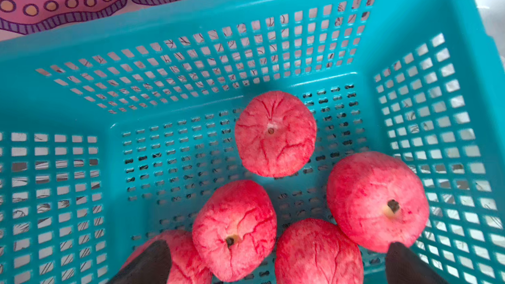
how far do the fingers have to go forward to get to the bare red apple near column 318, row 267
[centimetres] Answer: That'd be 3.8 centimetres.
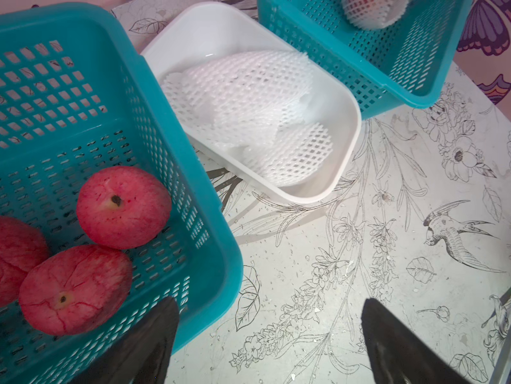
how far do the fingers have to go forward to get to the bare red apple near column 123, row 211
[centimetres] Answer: That'd be 8.7 centimetres.
